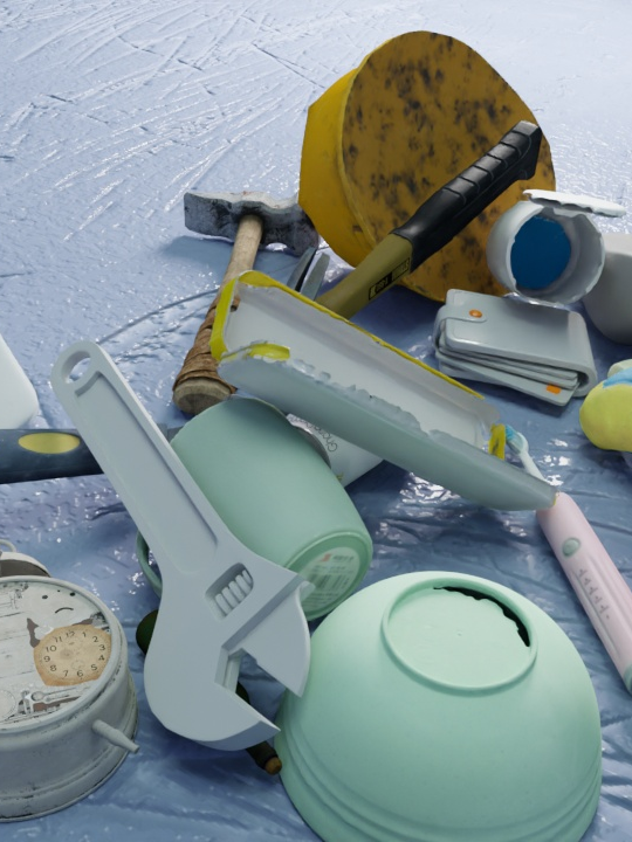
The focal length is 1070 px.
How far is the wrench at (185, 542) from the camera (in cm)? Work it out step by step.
Opposite edges: (90, 341), (214, 749)
Physical size parallel to the image plane ≈ 21.1 cm
Size in pixels = √((214 − 90)² + (749 − 341)²) = 426 px
Distance from the camera = focal length × physical size ÷ size in pixels = 1070 × 21.1 ÷ 426 = 53.0 cm
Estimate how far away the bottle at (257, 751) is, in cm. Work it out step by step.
Opposite edges: (138, 623), (281, 764)
Physical size parallel to the image plane ≈ 9.2 cm
Size in pixels = √((281 − 138)² + (764 − 623)²) = 201 px
Distance from the camera = focal length × physical size ÷ size in pixels = 1070 × 9.2 ÷ 201 = 49.0 cm
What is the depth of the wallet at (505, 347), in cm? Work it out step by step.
Opposite edges: (434, 323), (596, 367)
Physical size parallel to the image plane ≈ 12.3 cm
Size in pixels = √((596 − 434)² + (367 − 323)²) = 168 px
Distance from the camera = focal length × physical size ÷ size in pixels = 1070 × 12.3 ÷ 168 = 78.3 cm
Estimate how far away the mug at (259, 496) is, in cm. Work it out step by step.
Opposite edges: (216, 405), (350, 594)
Physical size parallel to the image plane ≈ 12.0 cm
Size in pixels = √((350 − 216)² + (594 − 405)²) = 232 px
Distance from the camera = focal length × physical size ÷ size in pixels = 1070 × 12.0 ÷ 232 = 55.3 cm
